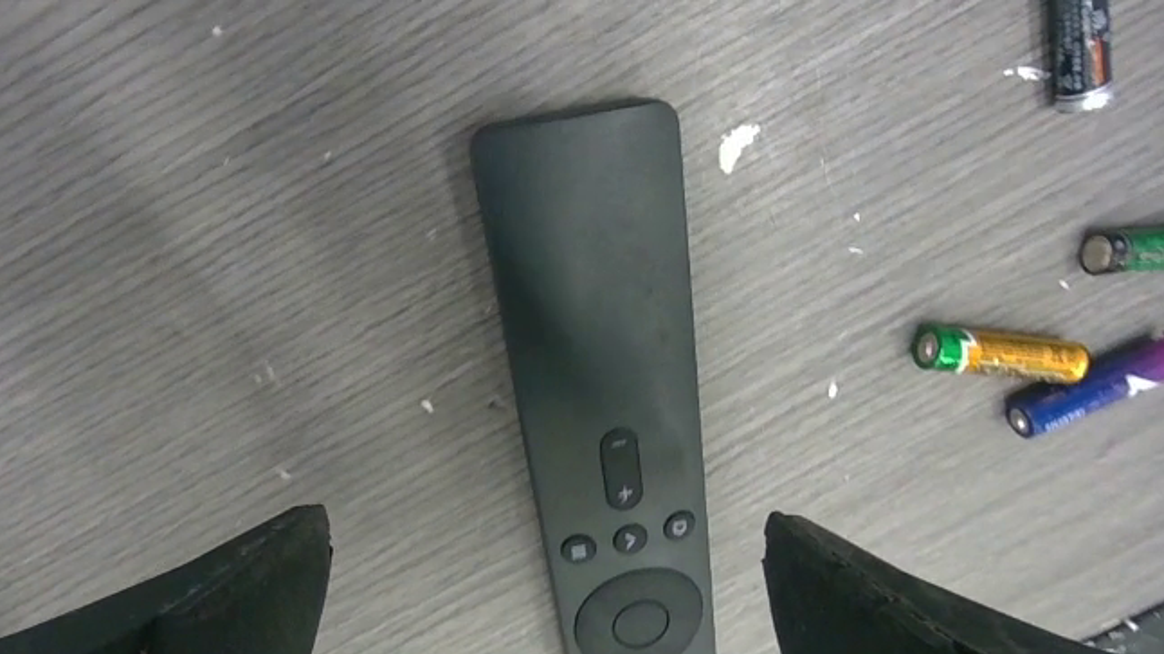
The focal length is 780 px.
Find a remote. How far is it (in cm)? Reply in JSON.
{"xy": [577, 170], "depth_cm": 14.3}
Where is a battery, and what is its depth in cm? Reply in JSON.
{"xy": [1150, 361], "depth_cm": 19.0}
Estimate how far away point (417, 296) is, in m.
0.158
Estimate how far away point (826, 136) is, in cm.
15.9
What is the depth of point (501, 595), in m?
0.194
